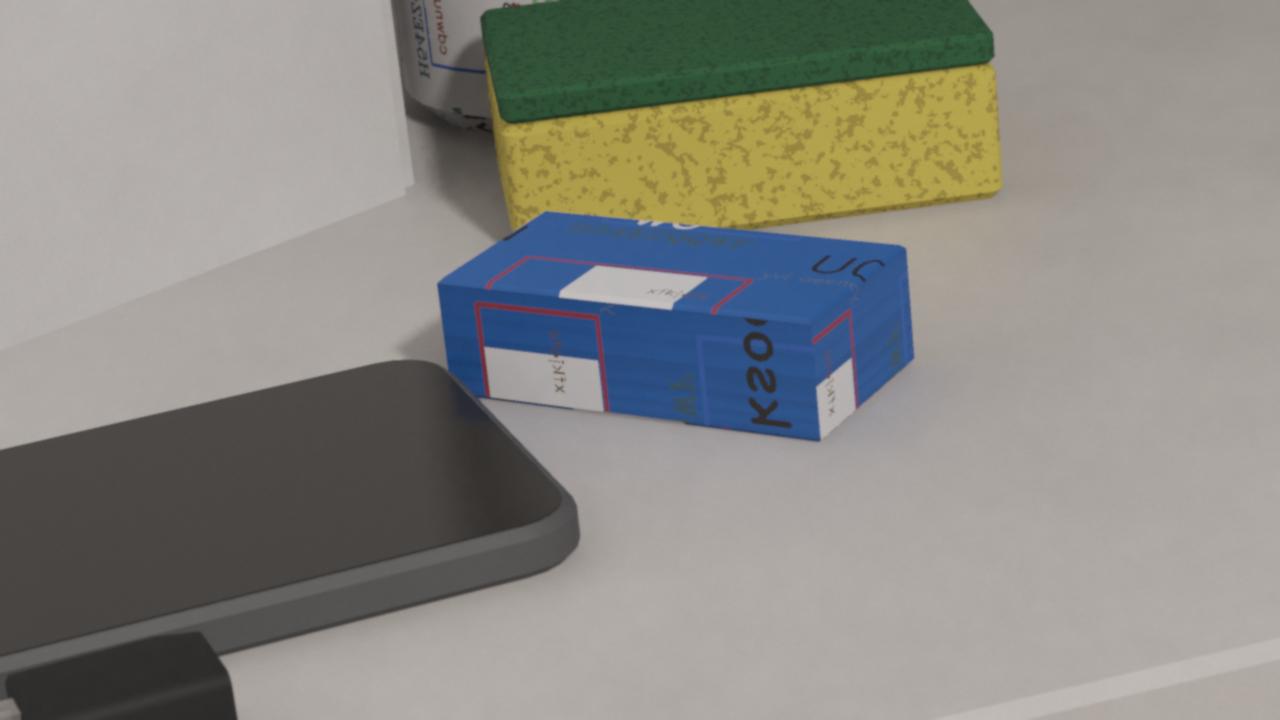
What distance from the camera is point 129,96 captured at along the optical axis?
58.7 cm

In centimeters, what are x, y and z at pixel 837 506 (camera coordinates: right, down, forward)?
(2.9, 2.2, 48.4)

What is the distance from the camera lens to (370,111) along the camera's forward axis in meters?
0.627

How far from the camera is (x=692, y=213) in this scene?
595 mm

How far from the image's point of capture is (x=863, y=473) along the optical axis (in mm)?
494

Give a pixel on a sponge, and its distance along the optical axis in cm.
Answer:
[741,108], 58.8 cm

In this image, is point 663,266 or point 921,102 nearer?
point 663,266

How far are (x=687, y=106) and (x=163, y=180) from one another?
3.79 inches

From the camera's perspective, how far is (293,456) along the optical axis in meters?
0.500

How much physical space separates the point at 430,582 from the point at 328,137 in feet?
0.576

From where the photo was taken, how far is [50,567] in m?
0.471

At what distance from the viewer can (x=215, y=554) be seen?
470mm

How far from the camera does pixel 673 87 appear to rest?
0.586m

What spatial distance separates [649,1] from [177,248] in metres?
0.103

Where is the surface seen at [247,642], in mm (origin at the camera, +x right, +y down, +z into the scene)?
(-55, 39, 457)

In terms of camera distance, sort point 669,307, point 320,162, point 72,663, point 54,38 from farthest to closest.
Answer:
point 320,162 → point 54,38 → point 669,307 → point 72,663

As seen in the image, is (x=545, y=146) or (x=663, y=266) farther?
(x=545, y=146)

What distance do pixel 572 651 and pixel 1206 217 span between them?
0.604 ft
